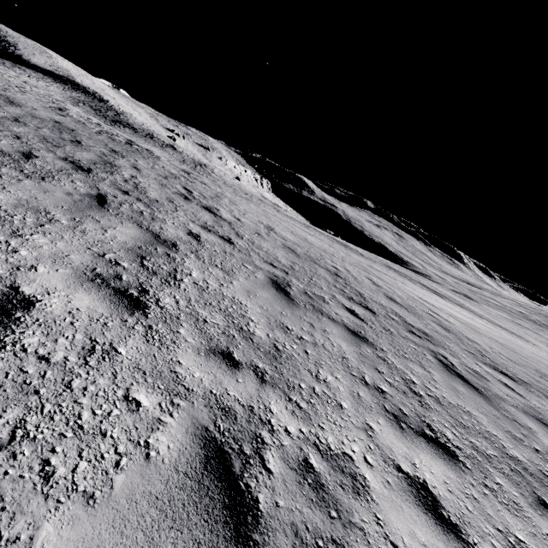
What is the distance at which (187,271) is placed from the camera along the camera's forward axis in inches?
179

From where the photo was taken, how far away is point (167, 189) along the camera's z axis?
930 centimetres

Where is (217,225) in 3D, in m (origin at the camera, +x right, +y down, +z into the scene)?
(-1.67, -1.42, 8.04)

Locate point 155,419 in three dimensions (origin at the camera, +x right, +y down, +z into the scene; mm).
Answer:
(-886, 1084, 2047)

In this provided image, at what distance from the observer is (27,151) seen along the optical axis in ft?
20.9

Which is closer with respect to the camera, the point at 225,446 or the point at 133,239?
the point at 225,446

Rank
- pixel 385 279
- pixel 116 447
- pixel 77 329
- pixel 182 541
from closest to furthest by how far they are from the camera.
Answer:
pixel 182 541
pixel 116 447
pixel 77 329
pixel 385 279

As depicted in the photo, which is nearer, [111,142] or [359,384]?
[359,384]

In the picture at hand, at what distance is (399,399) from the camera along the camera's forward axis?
3885mm

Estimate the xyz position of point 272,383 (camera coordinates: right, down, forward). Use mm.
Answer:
(-14, 1206, 3027)

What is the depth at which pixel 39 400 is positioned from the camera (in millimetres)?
1811

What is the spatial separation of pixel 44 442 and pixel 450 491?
138 inches

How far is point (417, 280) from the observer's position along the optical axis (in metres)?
50.6

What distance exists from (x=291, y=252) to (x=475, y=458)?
22.7 ft

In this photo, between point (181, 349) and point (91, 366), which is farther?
point (181, 349)

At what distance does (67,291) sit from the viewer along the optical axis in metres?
2.89

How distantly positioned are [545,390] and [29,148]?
1506 centimetres

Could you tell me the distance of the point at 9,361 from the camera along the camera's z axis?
1953 millimetres

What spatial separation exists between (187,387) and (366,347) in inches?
139

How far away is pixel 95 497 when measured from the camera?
1.49 meters

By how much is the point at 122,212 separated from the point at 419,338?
7.49 meters

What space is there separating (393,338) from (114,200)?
6845mm

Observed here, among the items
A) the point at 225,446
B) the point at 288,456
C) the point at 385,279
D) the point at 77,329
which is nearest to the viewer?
the point at 225,446
